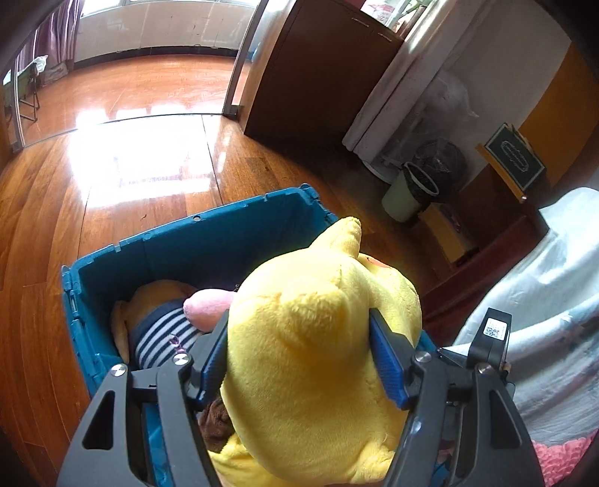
Prompt: Give a pixel on the wood floor, and its distance along the optical axis in millimeters.
Response: 123,180, 597 mm

Prompt: At what distance from the camera does the spot at 319,366 appear?
Response: 83 mm

Prompt: Find the striped toy. Give the pixel, then the depth in millimeters.
Response: 161,337, 228 mm

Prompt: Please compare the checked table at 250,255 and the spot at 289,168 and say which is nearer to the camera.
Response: Not in view

Prompt: Any blue bin in view?
Response: Yes

Prompt: The spot at 165,236 is how far from the camera?
Response: 262 mm

